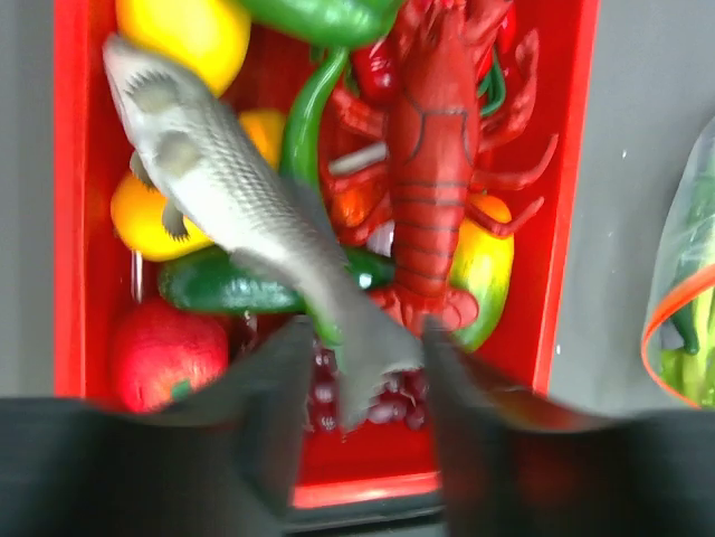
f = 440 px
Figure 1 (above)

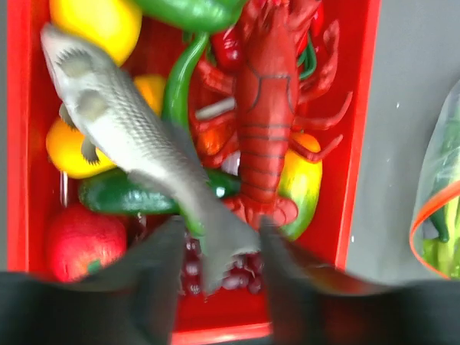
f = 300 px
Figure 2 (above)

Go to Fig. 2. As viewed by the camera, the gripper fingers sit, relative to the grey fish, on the right.
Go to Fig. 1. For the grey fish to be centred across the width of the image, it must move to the right.
